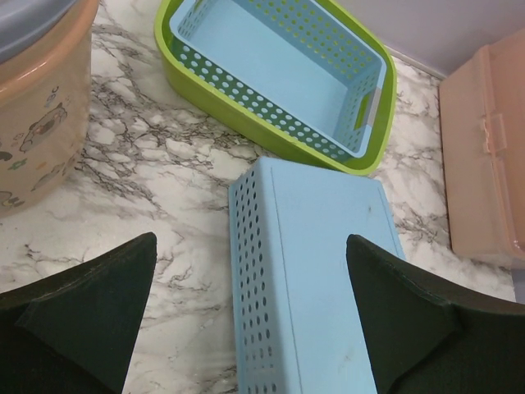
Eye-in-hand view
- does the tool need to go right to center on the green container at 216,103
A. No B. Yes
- A.
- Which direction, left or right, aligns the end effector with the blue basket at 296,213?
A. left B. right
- B.
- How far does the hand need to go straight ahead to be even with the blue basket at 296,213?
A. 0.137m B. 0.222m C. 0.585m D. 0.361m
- A.
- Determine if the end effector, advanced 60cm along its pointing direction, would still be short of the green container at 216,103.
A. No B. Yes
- A.
